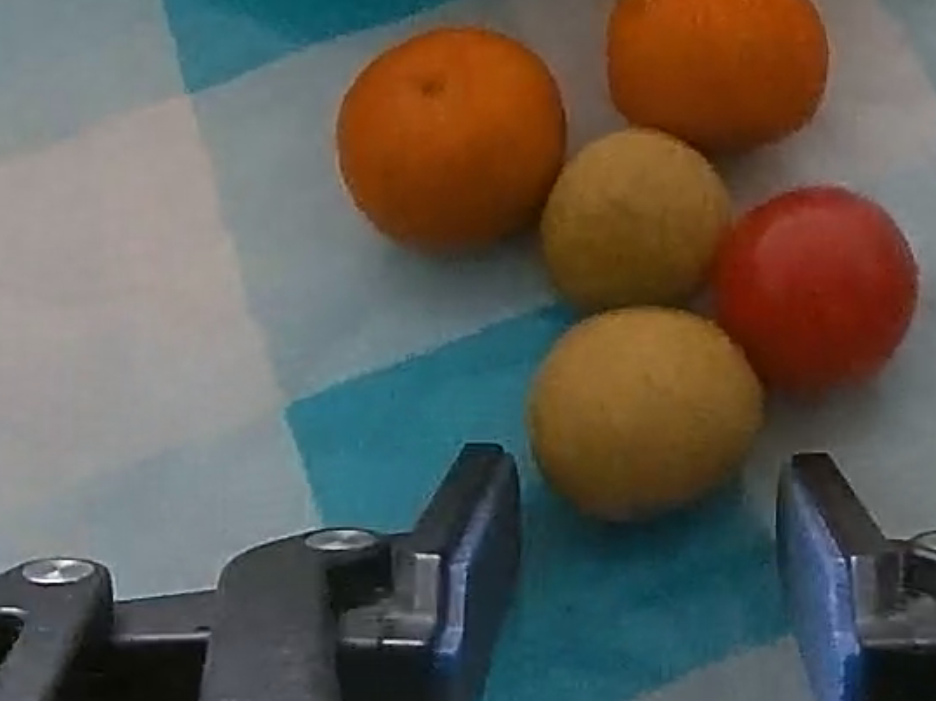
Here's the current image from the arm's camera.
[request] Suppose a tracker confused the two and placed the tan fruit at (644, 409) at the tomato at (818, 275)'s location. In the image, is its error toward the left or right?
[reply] right
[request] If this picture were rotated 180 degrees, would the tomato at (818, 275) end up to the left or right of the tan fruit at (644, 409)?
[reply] left
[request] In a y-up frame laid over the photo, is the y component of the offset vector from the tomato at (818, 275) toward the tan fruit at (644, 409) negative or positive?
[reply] negative
